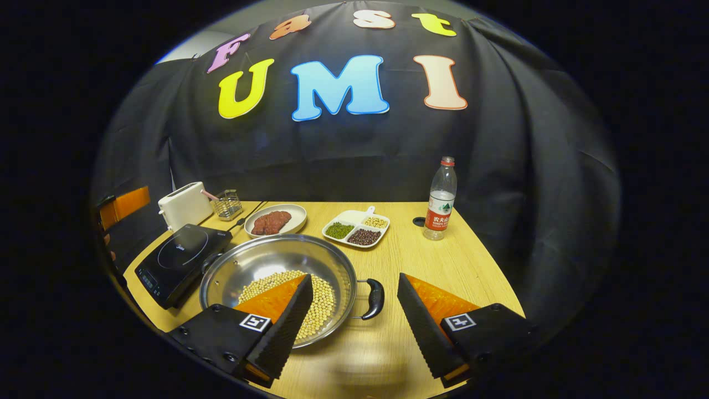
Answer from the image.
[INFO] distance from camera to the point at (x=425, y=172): 24.6 inches
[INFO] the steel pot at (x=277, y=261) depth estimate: 13.0 inches
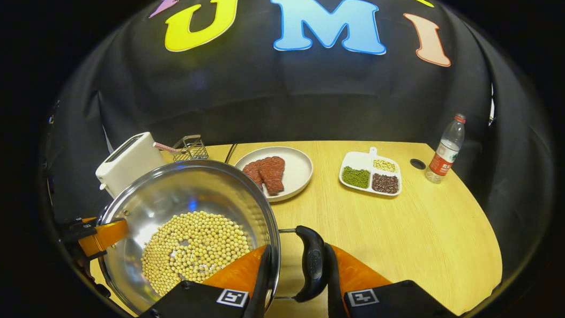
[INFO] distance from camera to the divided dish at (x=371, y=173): 15.3 inches
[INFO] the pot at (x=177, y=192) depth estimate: 8.9 inches
